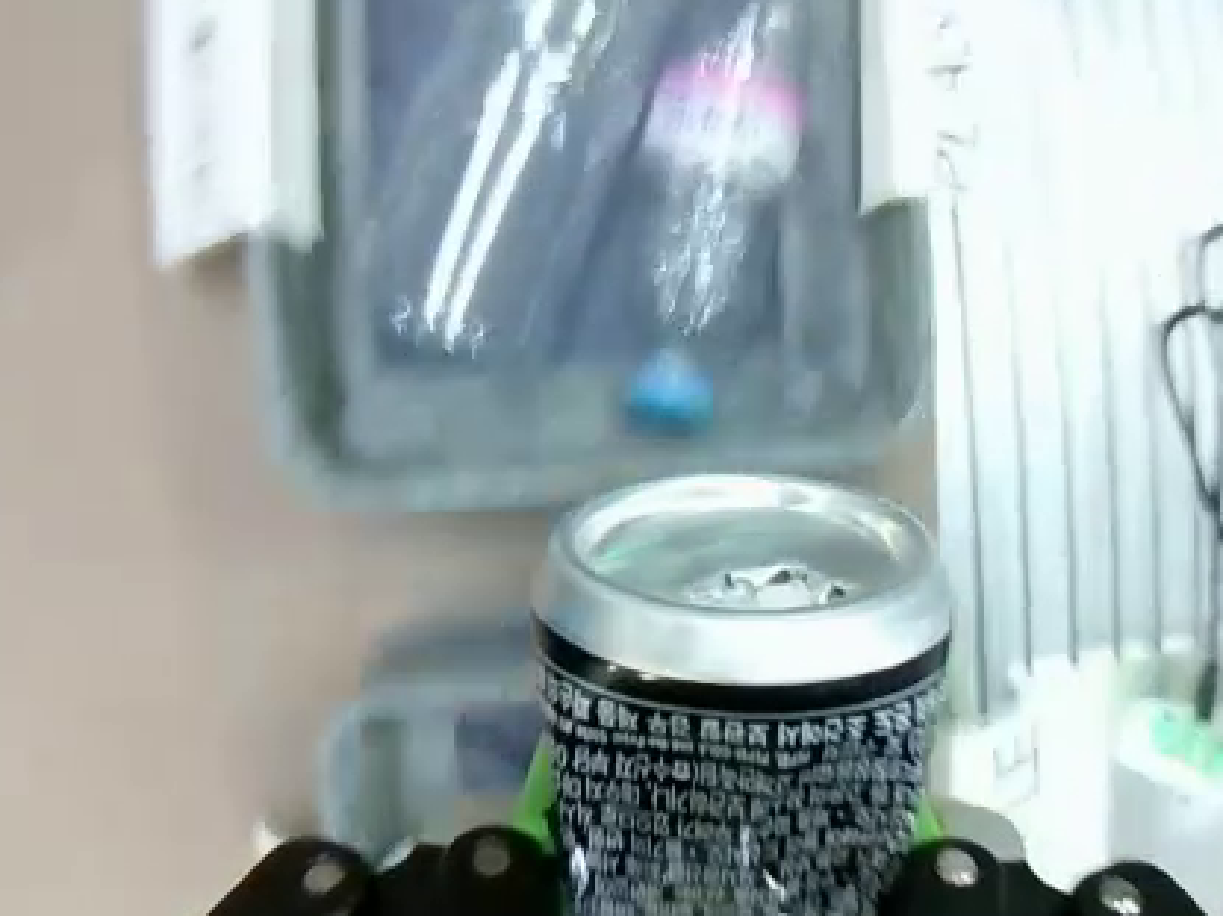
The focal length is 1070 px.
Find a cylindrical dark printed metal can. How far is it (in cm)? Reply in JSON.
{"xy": [738, 764], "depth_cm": 10.2}
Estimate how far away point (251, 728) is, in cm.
43.1
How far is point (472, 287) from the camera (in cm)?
40.2
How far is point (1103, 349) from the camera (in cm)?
58.4
